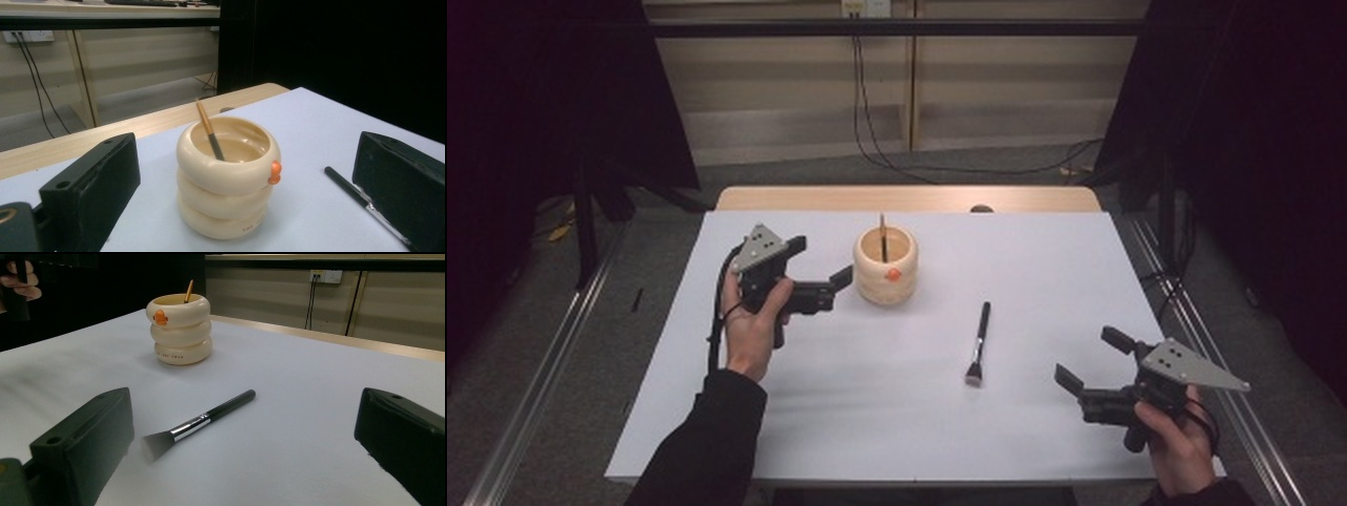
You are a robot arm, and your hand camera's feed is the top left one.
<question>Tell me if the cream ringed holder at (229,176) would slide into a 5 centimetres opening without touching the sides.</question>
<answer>No.</answer>
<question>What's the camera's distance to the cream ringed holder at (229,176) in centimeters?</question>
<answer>About 18.5 centimetres.</answer>
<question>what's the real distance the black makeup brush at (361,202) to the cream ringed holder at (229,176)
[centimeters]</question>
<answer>About 20.8 centimetres.</answer>
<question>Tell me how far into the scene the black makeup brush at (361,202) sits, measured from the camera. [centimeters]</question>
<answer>About 28.8 centimetres.</answer>
